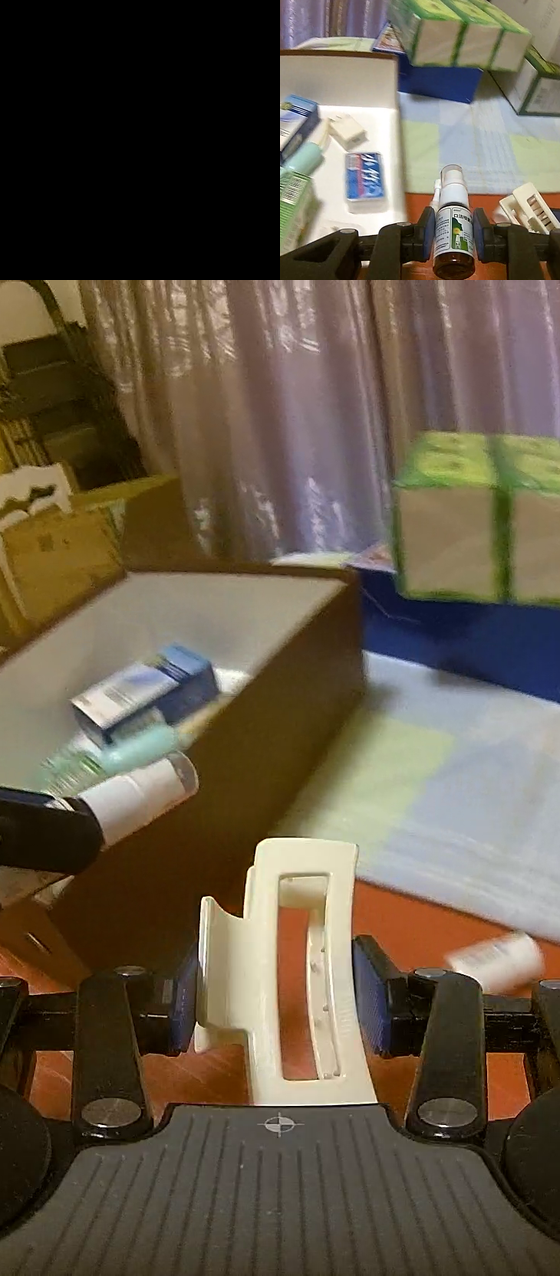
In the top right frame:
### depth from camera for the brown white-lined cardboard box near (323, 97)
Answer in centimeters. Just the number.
45.6

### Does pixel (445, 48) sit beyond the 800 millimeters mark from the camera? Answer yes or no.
no

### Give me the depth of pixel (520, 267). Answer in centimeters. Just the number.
6.6

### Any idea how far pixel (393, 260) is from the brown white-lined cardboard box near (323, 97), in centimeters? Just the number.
43.3

